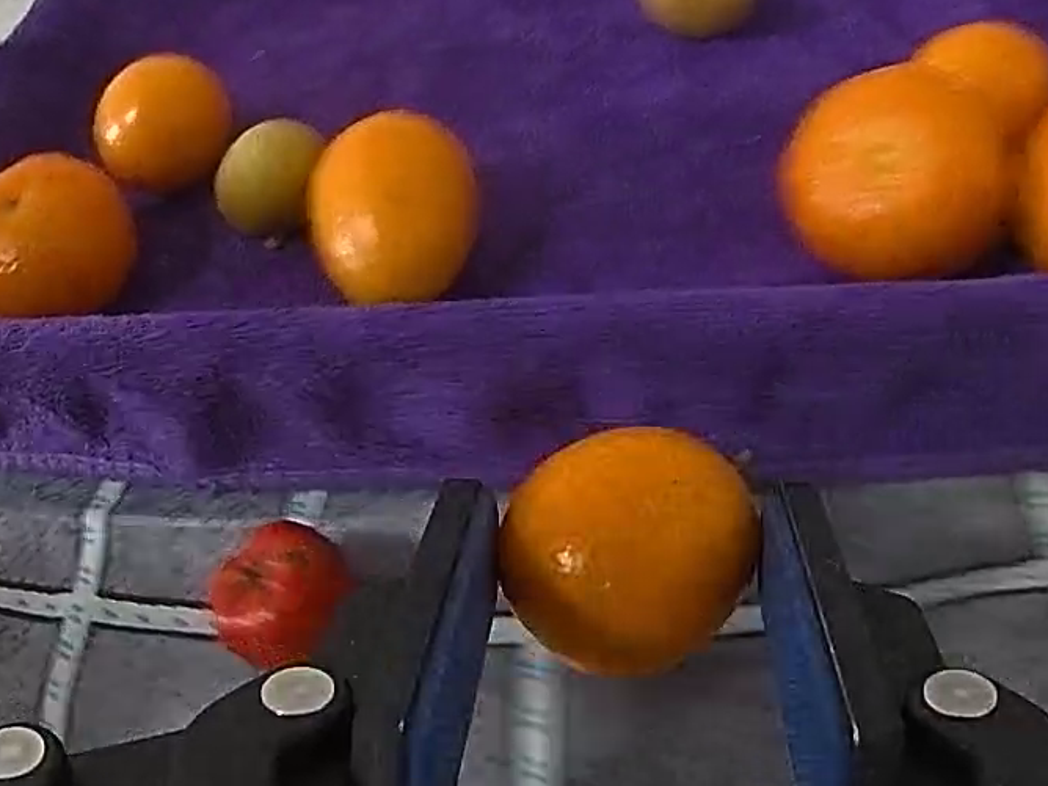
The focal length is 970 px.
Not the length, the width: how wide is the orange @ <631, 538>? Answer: 1.2 inches.
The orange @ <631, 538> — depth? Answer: 4.3 inches.
